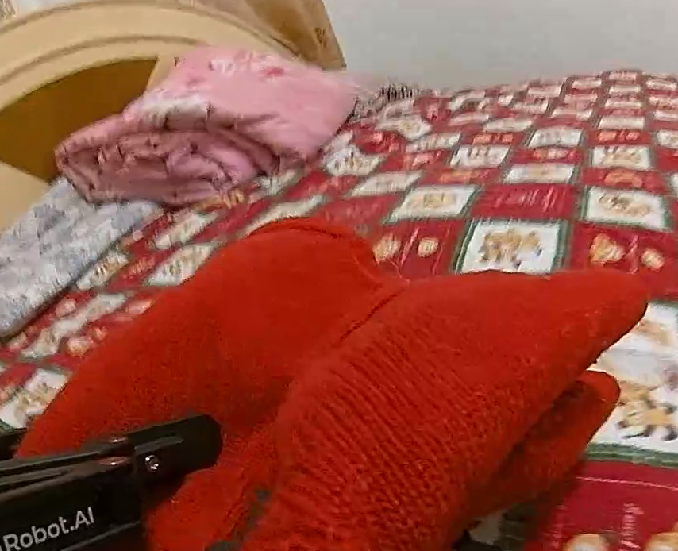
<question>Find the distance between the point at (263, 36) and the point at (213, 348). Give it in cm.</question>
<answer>155.1 centimetres</answer>
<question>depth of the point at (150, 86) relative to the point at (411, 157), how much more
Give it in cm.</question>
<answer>40.6 centimetres</answer>
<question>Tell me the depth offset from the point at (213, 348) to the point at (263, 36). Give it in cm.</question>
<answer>130.3 centimetres</answer>
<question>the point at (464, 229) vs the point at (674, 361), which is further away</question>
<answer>The point at (464, 229)</answer>
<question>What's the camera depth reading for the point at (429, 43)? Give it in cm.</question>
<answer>171.1 centimetres</answer>
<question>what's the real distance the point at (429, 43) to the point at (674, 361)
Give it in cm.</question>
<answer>176.5 centimetres</answer>
